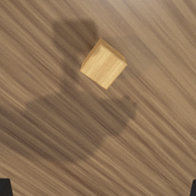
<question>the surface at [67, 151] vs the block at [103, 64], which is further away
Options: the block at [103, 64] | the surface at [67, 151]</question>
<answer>the surface at [67, 151]</answer>
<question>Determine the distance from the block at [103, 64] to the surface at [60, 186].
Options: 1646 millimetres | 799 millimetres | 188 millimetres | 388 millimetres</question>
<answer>188 millimetres</answer>
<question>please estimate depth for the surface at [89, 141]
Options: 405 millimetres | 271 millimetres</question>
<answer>271 millimetres</answer>
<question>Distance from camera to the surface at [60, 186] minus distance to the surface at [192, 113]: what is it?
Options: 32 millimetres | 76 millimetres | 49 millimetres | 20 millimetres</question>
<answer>49 millimetres</answer>
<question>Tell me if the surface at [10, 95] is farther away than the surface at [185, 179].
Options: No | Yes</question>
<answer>No</answer>
